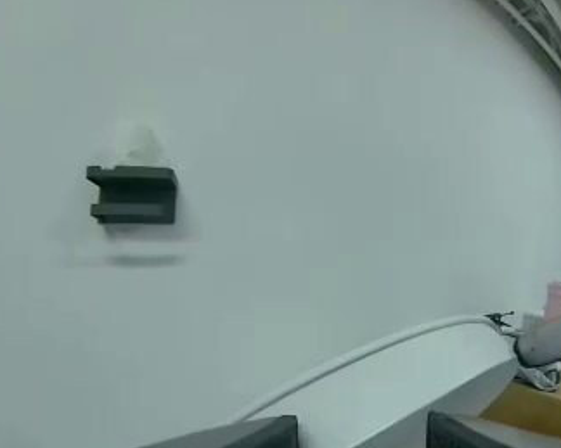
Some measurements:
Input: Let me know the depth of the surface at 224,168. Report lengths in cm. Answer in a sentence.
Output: I'd estimate 65.1cm.
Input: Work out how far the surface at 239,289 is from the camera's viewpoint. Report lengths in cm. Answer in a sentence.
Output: The depth is 62.9cm.
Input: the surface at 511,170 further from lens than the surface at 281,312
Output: yes
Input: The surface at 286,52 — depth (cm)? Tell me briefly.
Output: Maybe 72.1cm.
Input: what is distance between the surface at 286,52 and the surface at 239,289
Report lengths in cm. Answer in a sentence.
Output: It's about 64.8cm.
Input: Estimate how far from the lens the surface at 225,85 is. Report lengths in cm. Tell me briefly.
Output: 67.0cm, roughly.
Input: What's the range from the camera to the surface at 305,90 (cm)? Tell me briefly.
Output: Somewhere near 72.4cm.
